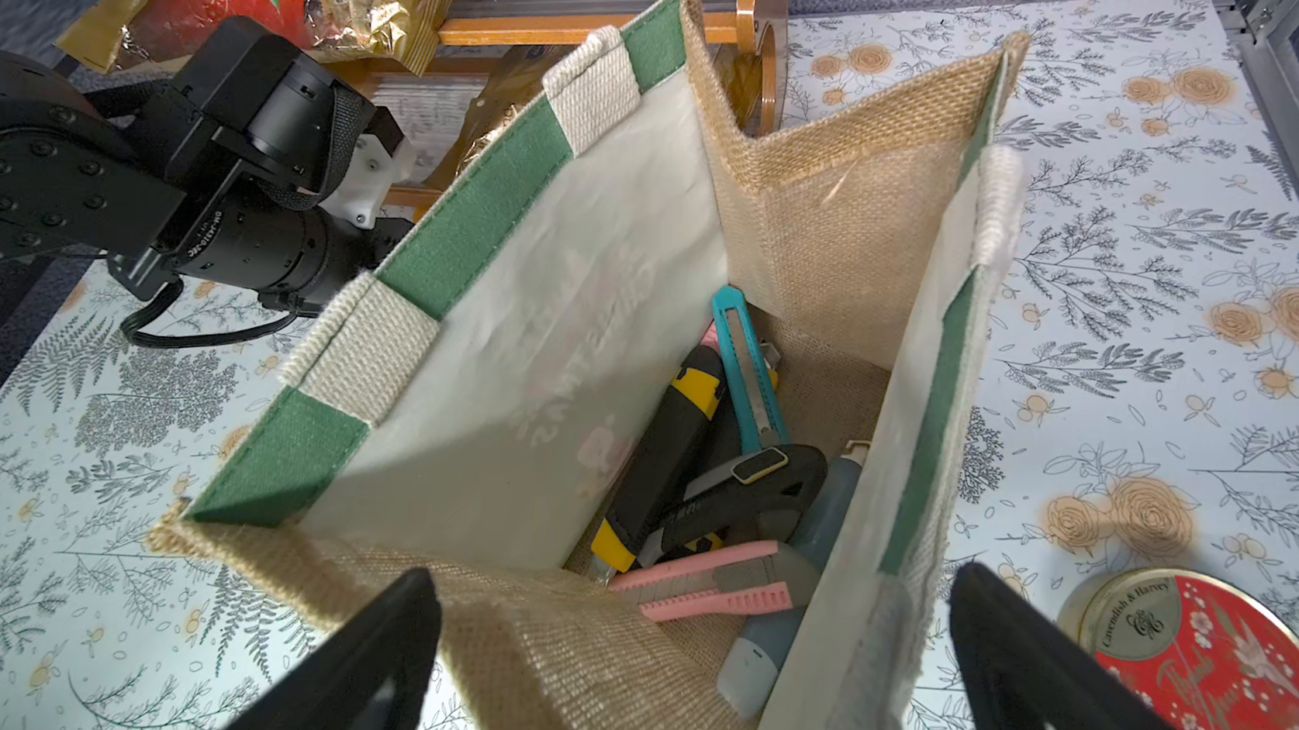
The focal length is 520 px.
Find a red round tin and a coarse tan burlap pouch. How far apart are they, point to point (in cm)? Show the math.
Red round tin: pixel (1174, 631), depth ≈ 25.0 cm
Coarse tan burlap pouch: pixel (854, 215), depth ≈ 22.3 cm
Offset in the image plane ≈ 24.5 cm
Depth offset = 25.0 - 22.3 = 2.7 cm
Distance = √(offset in the image plane² + depth offset²) = √(24.5² + 2.7²) = 24.6 cm
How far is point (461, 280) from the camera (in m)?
0.197
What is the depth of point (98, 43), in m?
0.370
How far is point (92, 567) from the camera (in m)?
0.396
